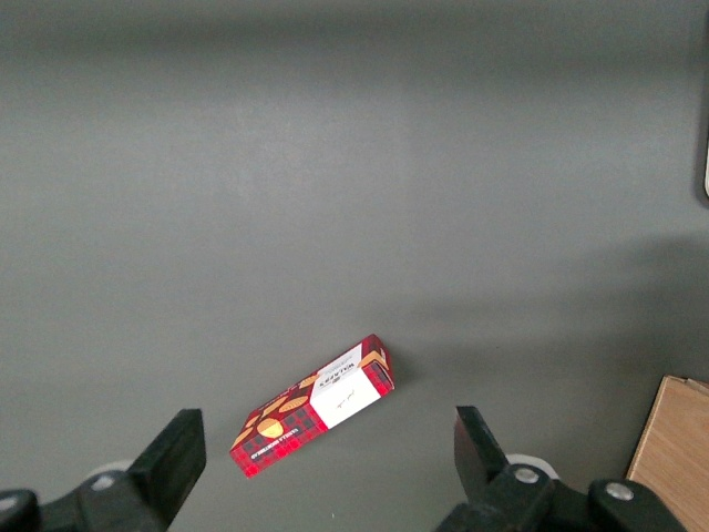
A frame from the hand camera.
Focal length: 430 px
please estimate depth for the spot at pixel (394, 303)
Answer in centimetres. No need to be exact.
=> I'd estimate 56 centimeters.
Judge whether the spot at pixel (33, 103) lies more than 70 centimeters away from the camera.
=> No
What's the camera's distance to the spot at pixel (342, 317) in centimetres? No need to be exact.
=> It's roughly 56 centimeters from the lens.
